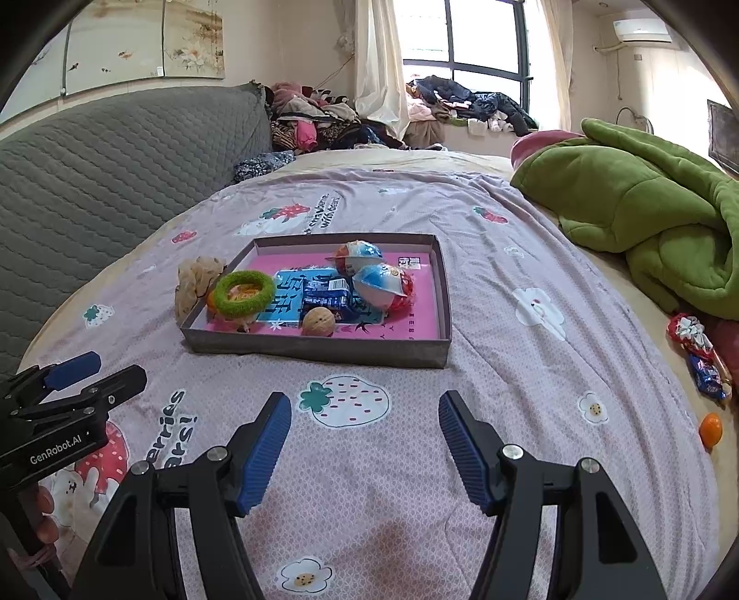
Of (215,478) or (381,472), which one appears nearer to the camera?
(215,478)

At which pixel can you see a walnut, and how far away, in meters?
(318, 322), 0.281 meters

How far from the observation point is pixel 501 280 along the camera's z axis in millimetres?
357

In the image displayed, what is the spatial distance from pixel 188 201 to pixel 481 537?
123.1cm

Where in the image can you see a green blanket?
(647, 216)

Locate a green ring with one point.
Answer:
[243,293]

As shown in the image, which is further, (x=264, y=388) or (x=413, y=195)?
(x=413, y=195)

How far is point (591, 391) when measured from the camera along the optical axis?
20.2 centimetres

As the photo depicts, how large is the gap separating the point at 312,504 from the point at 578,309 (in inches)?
14.32

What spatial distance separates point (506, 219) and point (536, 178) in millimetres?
227

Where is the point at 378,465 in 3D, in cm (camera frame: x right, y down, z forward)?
(0.8, 10.2, 18.5)

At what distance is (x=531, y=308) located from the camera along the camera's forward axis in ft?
1.005

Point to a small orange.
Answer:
[711, 430]

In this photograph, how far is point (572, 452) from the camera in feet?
0.535

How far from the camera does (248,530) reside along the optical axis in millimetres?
140

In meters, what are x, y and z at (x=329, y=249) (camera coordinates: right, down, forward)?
(-0.059, -0.117, 0.434)

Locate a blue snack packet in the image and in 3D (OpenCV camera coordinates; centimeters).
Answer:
(325, 295), at (-4.6, -3.1, 31.1)

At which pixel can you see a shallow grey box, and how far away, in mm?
(318,348), 264 mm

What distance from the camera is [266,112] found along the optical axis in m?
1.397

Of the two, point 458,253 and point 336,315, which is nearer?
point 336,315

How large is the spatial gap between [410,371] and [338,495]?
12.9 cm

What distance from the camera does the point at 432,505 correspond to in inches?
6.22

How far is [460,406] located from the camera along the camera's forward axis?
10.2 cm
